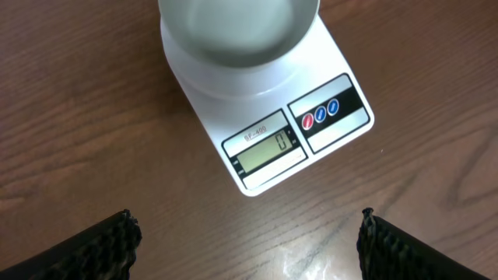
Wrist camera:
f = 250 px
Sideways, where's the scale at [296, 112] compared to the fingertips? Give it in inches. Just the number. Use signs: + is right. 1.8
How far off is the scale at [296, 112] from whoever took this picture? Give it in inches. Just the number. 9.6
